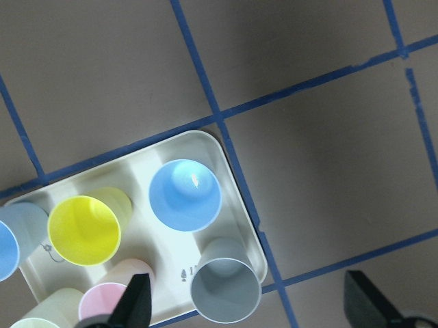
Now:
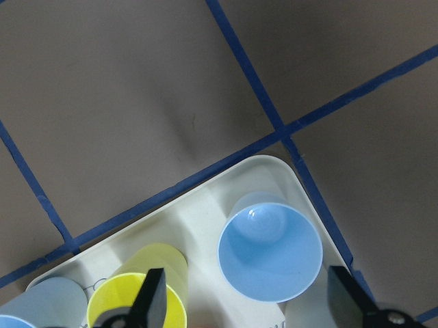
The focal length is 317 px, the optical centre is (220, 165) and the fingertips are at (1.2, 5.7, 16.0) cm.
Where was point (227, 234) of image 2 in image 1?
[162, 184]
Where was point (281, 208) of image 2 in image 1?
[208, 173]
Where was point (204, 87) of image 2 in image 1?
[162, 71]
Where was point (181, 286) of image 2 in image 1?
[123, 219]
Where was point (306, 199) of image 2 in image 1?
[228, 170]
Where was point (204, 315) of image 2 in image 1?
[140, 249]
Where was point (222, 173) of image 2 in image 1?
[166, 140]
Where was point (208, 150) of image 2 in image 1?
[159, 121]
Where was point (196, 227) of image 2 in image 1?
[143, 179]
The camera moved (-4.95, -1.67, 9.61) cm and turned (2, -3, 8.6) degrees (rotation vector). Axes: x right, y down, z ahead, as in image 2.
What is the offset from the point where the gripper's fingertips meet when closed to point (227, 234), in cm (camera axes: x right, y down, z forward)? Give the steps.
Match in image 1: (162, 184)
Lens distortion: small
With the camera's turn undone = (162, 184) rotated by (-2, 3, -8.6) degrees = (183, 202)
Shift in x = 183 - 227 = -44 px
Pixels from centre = 183 - 220 = -37 px
Depth = (focal length * move right - pixels from centre * move ahead) / shift = (317 * (-4.95) - (-37) * 9.61) / (-44) = (-1569.15 - (-355.57)) / (-44) = -1213.58 / (-44) = 27.6 cm
Right of the camera = (x - centre x) * depth / focal length = (227 - 220) * 27.6 / 317 = 0.6 cm
Down from the camera = (y - centre y) * depth / focal length = (234 - 165) * 27.6 / 317 = 6.0 cm
From the fingertips = (right, down, depth) - fingertips = (0.6, 6.0, 27.6) - (1.2, 5.7, 16.0) = (-0.6, 0.3, 11.6) cm
Would the fingertips close on that exact spot? no
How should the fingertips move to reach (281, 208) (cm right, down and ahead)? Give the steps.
Match in image 1: (208, 173)
Lens distortion: small
With the camera's turn undone = (208, 173) rotated by (-2, 3, -8.6) degrees = (227, 185)
Shift in x = 227 - 281 = -54 px
Pixels from centre = 227 - 220 = 7 px
Depth = (focal length * move right - pixels from centre * move ahead) / shift = (317 * (-4.95) - 7 * 9.61) / (-54) = (-1569.15 - 67.27) / (-54) = -1636.42 / (-54) = 30.3 cm
Right of the camera = (x - centre x) * depth / focal length = (281 - 220) * 30.3 / 317 = 5.8 cm
Down from the camera = (y - centre y) * depth / focal length = (208 - 165) * 30.3 / 317 = 4.1 cm
From the fingertips = (right, down, depth) - fingertips = (5.8, 4.1, 30.3) - (1.2, 5.7, 16.0) = (4.6, -1.6, 14.3) cm
Would the fingertips close on that exact spot? no
